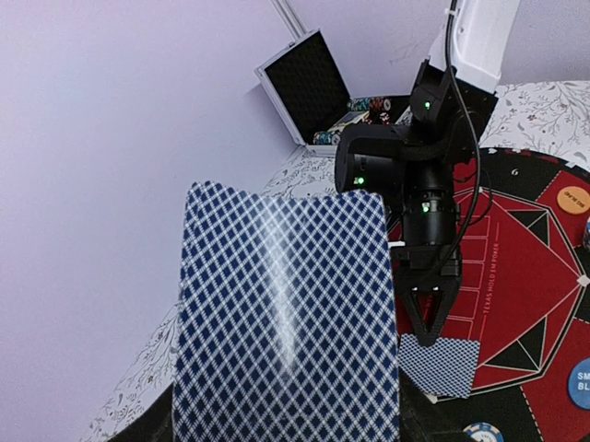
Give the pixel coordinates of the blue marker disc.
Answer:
(581,385)

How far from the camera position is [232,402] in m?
0.066

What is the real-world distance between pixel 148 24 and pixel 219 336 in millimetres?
653

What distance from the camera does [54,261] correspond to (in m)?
0.423

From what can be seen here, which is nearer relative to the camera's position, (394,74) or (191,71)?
(191,71)

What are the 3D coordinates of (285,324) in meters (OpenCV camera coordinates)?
(-0.002, 0.028, 0.079)

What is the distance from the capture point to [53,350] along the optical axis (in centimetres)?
41.1

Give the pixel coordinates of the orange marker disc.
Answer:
(573, 199)

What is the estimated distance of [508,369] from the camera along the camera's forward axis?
0.222m

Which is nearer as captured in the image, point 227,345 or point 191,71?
point 227,345

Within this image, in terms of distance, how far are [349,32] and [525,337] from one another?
76.7 cm

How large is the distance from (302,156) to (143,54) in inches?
16.97

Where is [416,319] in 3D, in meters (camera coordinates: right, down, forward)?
(0.123, 0.101, 0.285)

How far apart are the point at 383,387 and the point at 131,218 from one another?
554 mm

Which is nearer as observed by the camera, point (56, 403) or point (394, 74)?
point (56, 403)

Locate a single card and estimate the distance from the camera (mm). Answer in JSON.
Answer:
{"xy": [442, 366], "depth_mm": 265}

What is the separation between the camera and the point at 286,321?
0.260 ft

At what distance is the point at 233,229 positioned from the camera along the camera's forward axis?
0.092 m

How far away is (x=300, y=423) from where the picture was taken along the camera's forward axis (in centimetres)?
6.5

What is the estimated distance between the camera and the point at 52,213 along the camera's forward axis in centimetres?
41.8
